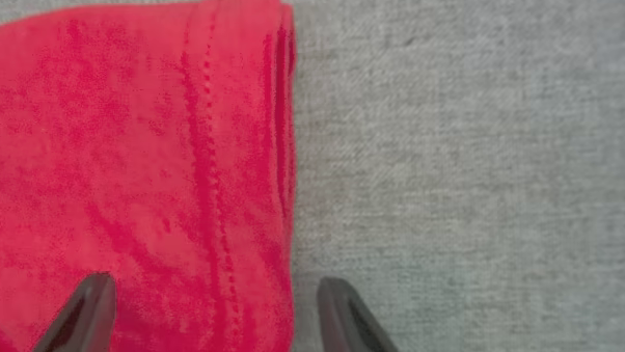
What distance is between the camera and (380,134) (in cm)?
11.4

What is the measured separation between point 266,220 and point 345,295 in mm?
24

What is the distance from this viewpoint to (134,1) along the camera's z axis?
0.12 meters

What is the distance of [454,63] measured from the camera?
4.54 inches

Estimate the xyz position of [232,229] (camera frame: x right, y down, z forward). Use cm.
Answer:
(-1.7, 1.2, 10.9)

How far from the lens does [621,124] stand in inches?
4.49

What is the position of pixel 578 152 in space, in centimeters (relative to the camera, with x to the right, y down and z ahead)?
(5.1, -0.4, 11.4)

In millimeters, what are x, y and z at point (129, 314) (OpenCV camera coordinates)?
(-41, 31, 109)

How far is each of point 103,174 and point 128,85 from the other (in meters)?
0.02

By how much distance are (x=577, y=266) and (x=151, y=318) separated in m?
0.09

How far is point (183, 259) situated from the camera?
11.0cm

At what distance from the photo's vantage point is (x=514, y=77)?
0.12 meters

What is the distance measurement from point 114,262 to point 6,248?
0.093ft

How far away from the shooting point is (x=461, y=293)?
111 millimetres

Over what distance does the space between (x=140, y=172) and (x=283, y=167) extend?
0.03 m

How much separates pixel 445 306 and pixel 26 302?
0.10 meters

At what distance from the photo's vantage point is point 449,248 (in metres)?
0.11

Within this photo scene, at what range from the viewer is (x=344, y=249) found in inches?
4.42
